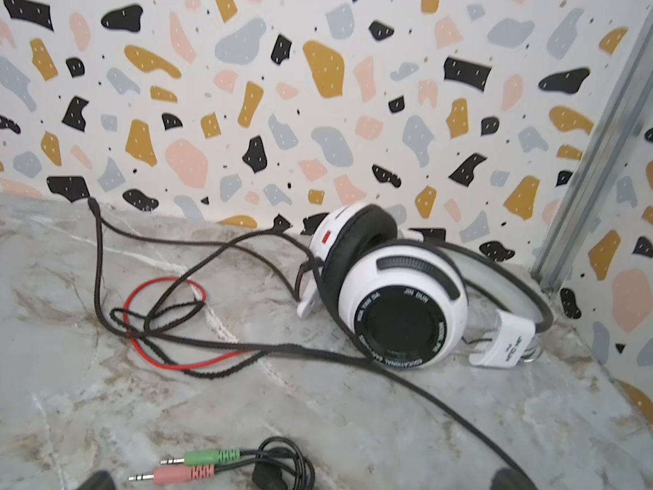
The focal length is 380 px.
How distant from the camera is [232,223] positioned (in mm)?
538

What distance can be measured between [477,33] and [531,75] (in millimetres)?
77

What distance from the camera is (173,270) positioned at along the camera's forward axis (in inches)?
15.40

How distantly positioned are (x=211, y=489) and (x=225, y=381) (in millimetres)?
78

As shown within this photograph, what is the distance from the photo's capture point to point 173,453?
0.744 feet

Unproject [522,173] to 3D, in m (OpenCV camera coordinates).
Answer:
(0.244, -0.082, 0.503)

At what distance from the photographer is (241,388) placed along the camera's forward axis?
27.6cm

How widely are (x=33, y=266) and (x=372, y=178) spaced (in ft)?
1.285

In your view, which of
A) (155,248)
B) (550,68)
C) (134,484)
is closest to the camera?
(134,484)

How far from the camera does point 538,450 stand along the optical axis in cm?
27.3

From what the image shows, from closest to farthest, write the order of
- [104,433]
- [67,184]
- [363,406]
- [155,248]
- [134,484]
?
[134,484], [104,433], [363,406], [155,248], [67,184]

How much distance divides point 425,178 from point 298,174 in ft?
0.539

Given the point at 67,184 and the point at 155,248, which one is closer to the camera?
the point at 155,248

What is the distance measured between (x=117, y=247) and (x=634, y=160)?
58.2cm

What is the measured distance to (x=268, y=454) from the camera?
223 mm

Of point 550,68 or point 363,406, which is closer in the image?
point 363,406

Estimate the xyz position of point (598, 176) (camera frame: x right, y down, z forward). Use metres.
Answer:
(0.320, -0.074, 0.478)

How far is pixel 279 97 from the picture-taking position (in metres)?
0.469

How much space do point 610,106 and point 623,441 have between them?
0.344 m

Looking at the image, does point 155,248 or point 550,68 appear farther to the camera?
point 550,68

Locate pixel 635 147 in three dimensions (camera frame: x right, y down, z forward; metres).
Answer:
(0.342, -0.100, 0.455)

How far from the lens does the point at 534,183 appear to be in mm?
508

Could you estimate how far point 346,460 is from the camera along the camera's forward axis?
0.793 ft
